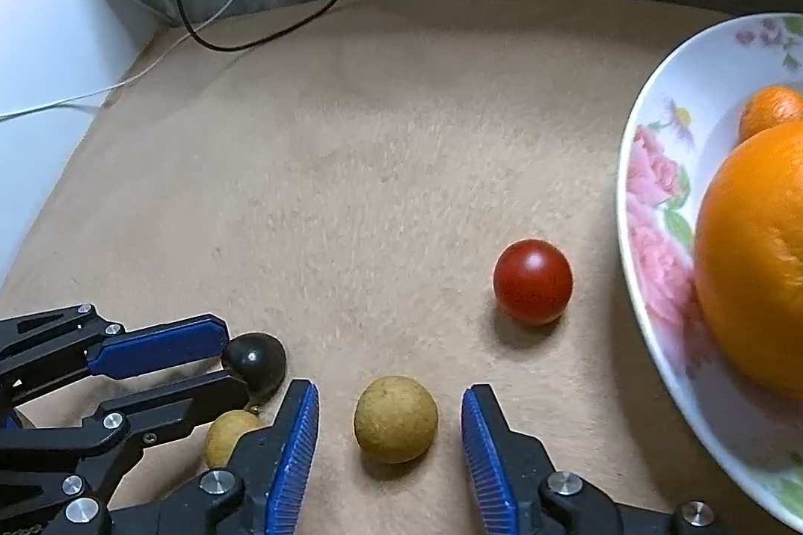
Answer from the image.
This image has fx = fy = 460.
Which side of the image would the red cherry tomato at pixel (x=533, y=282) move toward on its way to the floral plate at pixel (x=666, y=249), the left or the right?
right

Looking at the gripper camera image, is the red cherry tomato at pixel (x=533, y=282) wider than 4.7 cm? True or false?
false

